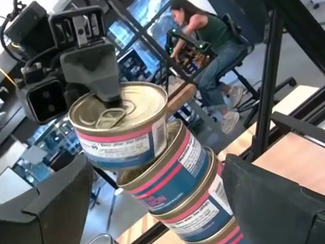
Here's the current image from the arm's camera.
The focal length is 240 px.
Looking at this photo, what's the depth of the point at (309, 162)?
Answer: 0.256 meters.
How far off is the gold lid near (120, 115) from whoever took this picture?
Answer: 0.191 meters.
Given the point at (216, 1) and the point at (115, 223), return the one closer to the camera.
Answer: The point at (115, 223).
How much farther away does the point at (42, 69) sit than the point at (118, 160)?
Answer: 0.099 meters.
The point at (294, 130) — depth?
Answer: 0.299 meters.
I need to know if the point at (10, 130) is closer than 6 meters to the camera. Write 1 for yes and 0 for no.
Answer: 1
